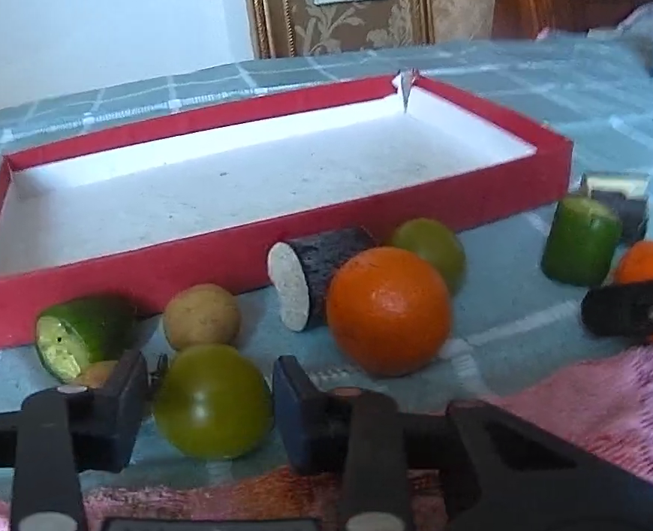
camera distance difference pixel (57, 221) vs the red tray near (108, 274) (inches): 4
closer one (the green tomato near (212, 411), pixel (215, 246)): green tomato near (212, 411)
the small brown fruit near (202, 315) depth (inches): 8
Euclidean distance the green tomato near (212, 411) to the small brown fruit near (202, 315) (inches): 2
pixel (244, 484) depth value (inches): 5
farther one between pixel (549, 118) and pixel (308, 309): pixel (549, 118)
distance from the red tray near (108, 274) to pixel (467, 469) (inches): 7
